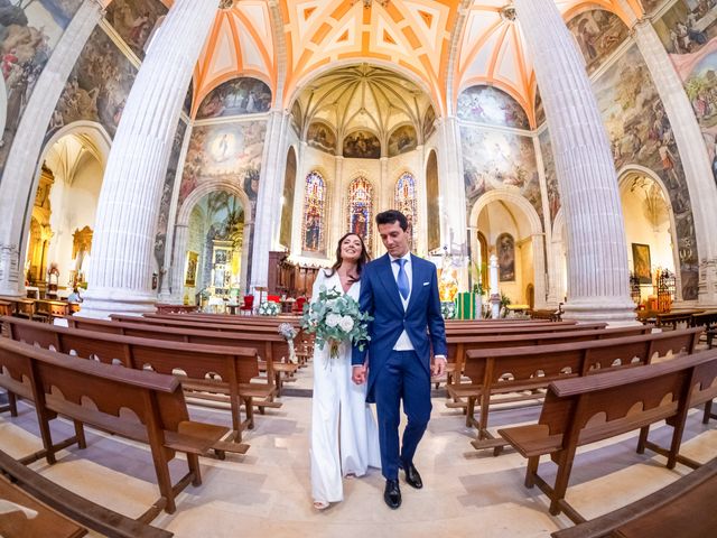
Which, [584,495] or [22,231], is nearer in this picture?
[584,495]

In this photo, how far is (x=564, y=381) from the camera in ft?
4.78

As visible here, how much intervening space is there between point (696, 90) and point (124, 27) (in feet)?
63.3

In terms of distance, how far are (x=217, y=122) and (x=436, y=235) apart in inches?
527

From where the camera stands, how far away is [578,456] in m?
2.18

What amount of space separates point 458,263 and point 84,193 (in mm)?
19944

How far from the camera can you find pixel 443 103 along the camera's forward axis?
1625 centimetres

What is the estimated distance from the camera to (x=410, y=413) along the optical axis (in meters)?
1.71

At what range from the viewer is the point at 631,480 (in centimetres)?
191

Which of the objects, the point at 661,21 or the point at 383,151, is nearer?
the point at 661,21

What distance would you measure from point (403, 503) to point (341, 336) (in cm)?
98

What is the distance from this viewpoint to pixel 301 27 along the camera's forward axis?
1526 cm

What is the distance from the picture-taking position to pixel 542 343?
330 cm

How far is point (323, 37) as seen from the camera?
1600 centimetres

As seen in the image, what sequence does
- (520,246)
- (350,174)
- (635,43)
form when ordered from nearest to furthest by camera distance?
(635,43), (520,246), (350,174)

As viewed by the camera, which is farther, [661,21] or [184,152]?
[184,152]

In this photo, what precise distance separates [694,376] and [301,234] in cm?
1933

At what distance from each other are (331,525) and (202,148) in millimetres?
18128

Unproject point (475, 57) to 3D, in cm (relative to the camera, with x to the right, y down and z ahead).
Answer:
(627, -1132, 1616)

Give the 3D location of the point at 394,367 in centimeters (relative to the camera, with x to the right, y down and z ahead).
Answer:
(21, 56, 172)

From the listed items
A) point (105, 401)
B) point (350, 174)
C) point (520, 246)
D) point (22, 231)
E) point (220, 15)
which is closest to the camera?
point (105, 401)

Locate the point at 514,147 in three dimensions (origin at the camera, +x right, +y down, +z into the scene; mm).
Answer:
(8617, -6702, 16625)

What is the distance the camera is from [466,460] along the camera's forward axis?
2162mm
